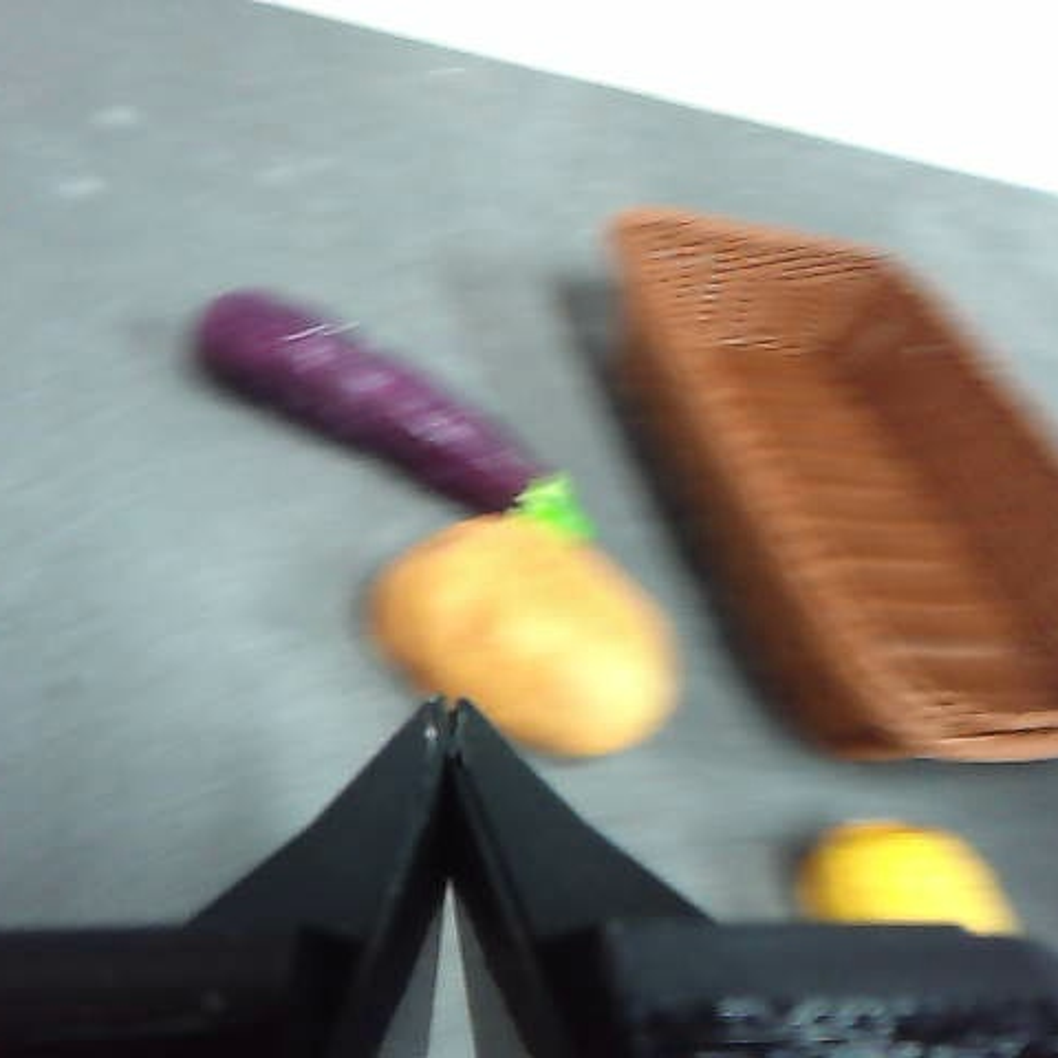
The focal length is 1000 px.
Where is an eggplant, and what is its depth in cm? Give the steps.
Location: (366, 402)
Endpoints: (202, 317), (532, 480)
Apparent size = sqrt((532 - 202)^2 + (480 - 317)^2) = 368 px
Actual size ≈ 13.8 cm
Distance = focal length * actual size / apparent size = 1000 * 13.8 / 368 = 37.5 cm
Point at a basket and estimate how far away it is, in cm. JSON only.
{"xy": [871, 519], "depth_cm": 47.3}
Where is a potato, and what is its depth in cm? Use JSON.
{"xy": [530, 635], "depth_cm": 28.2}
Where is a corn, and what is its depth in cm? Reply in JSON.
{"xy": [904, 880], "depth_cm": 29.0}
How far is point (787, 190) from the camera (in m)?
0.749
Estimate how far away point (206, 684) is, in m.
0.298
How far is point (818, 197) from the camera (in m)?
0.760
